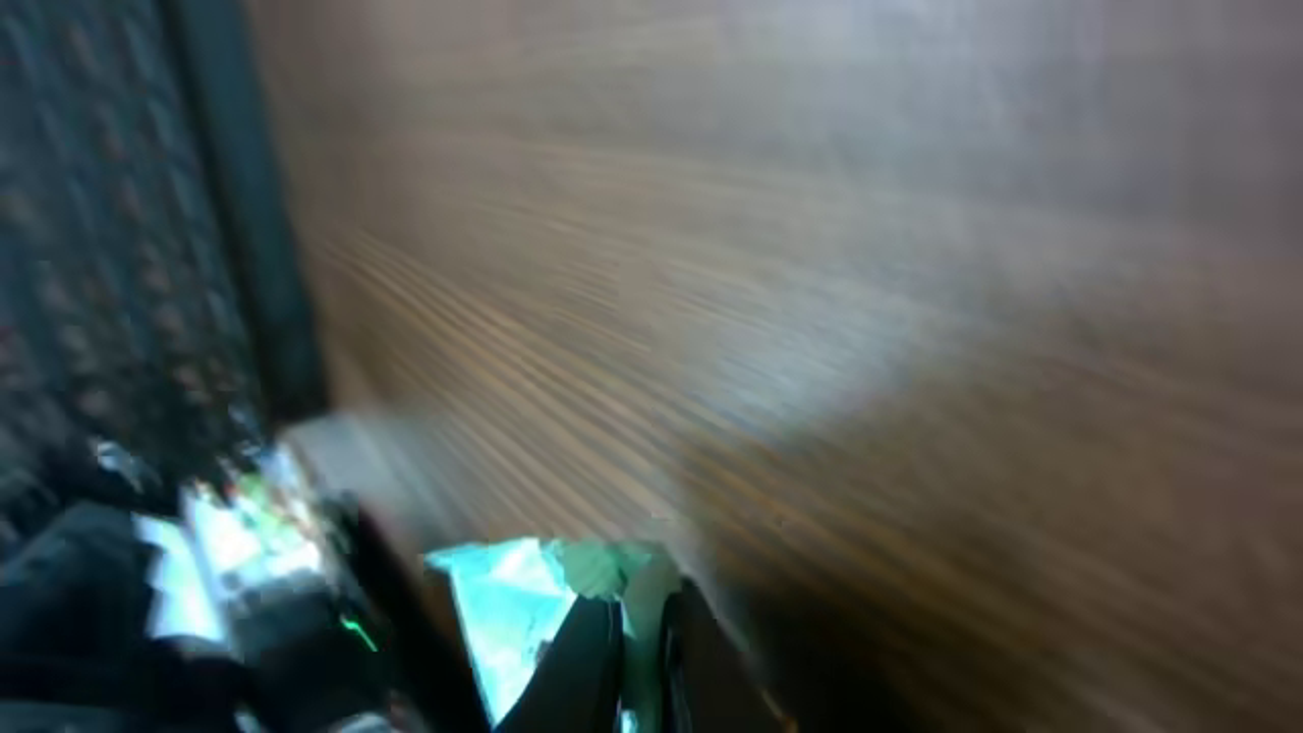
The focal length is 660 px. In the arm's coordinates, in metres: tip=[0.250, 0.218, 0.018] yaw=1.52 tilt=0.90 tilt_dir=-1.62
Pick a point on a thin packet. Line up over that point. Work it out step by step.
Thin packet: pixel (520, 599)
Going straight down, the gripper lands at: (789, 522)
Error right in the image ≈ -0.022 m
Error up in the image ≈ -0.010 m
Image right, in the arm's axes = (cos(yaw), sin(yaw)) = (cos(1.52), sin(1.52)) = (0.051, 0.999)
Image up, in the arm's axes = (-sin(yaw), cos(yaw)) = (-0.999, 0.051)
Move = error right × image right + error up × image up = -0.022 × (0.051, 0.999) + (-0.010) × (-0.999, 0.051) = (0.009, -0.022) m
Target = tip + move = (0.250, 0.218) + (0.009, -0.022) = (0.259, 0.196) m
Distance to move = √(0.009² + (-0.022)²) = 0.024 m
Lined up already (within 0.02 m)? 0.024 ≥ 0.02, so no
